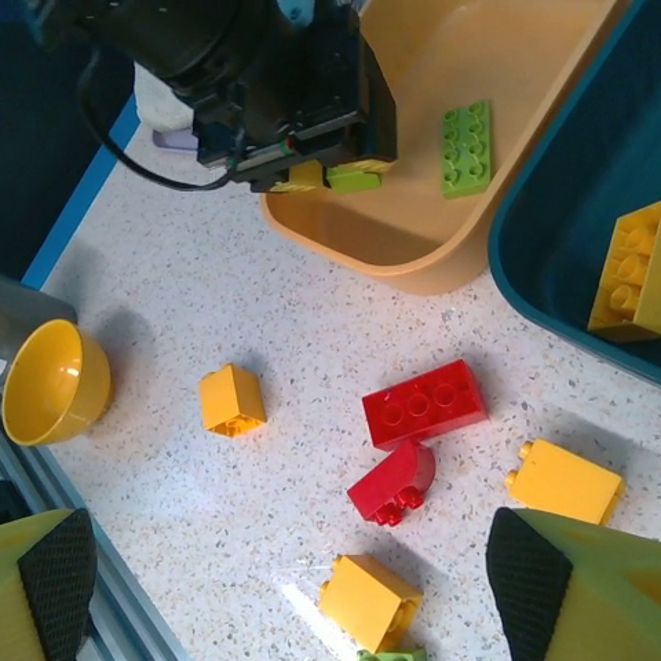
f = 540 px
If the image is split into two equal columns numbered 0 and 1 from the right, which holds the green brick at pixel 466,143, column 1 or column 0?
Column 0
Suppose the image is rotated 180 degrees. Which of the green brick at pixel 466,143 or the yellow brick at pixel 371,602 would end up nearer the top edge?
The yellow brick
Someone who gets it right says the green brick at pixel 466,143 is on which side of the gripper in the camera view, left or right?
Right
